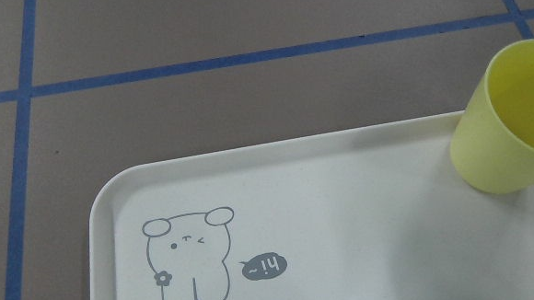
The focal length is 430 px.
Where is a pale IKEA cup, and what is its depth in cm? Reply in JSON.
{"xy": [516, 140], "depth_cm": 21.8}
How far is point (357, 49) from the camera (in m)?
0.34
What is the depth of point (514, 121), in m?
0.30
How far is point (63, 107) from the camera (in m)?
0.32
